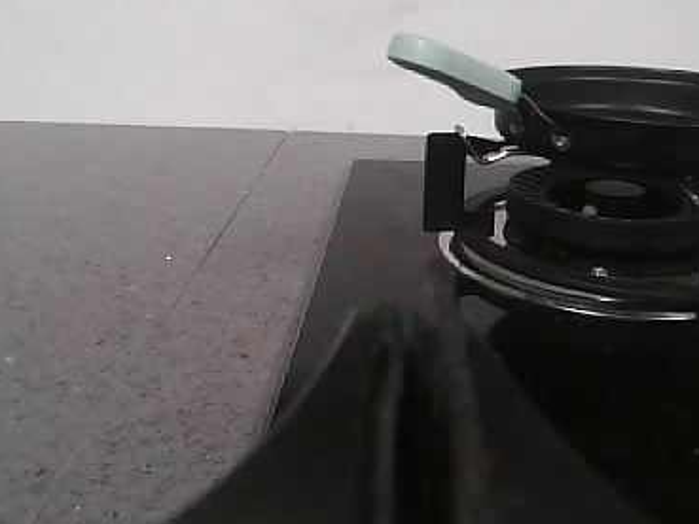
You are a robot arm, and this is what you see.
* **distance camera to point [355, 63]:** 0.724 m
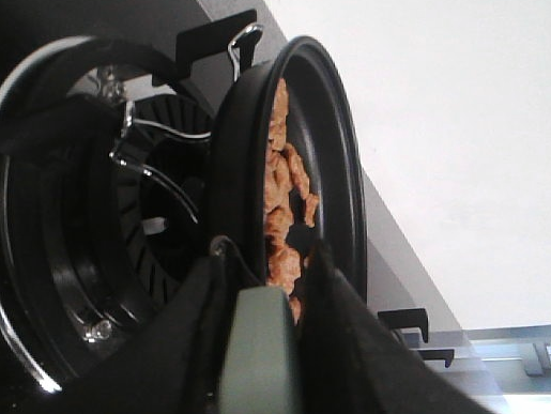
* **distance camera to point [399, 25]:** 0.470 m
